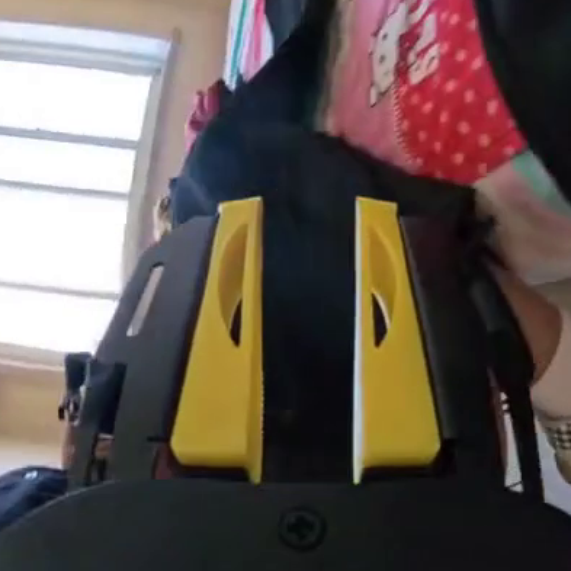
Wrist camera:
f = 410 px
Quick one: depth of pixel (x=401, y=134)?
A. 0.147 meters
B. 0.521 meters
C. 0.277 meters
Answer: C. 0.277 meters
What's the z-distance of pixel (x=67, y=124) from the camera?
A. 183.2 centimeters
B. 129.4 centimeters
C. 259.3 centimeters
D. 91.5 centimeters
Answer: A. 183.2 centimeters
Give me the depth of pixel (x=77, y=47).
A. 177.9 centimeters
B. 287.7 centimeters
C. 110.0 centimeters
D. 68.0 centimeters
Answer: A. 177.9 centimeters
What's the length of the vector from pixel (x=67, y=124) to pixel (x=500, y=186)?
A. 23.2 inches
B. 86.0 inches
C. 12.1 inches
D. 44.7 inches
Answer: B. 86.0 inches
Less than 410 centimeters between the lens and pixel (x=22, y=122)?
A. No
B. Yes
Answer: B. Yes
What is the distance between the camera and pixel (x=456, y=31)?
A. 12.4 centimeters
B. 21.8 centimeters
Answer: B. 21.8 centimeters
